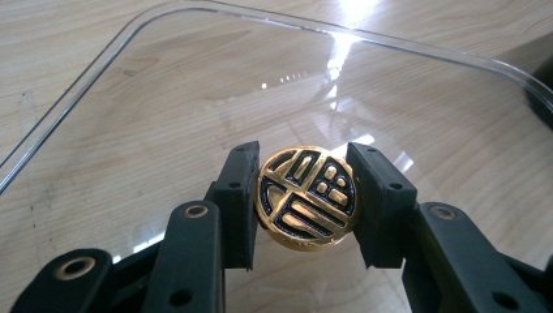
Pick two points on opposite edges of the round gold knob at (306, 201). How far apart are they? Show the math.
True size: about 3.6 cm
Edges: (297, 146), (314, 249)
Size in pixels = sqrt((314 - 297)^2 + (249 - 146)^2) = 104 px
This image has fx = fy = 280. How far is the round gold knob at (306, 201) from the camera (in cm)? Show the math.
Distance = focal length * true size / size in pixels = 280 * 3.6 / 104 = 9.7 cm
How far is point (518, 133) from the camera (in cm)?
17.5
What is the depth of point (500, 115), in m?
0.183
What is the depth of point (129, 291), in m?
0.060
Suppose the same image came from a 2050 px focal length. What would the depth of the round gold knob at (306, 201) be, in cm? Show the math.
Distance = focal length * true size / size in pixels = 2050 * 3.6 / 104 = 71.0 cm
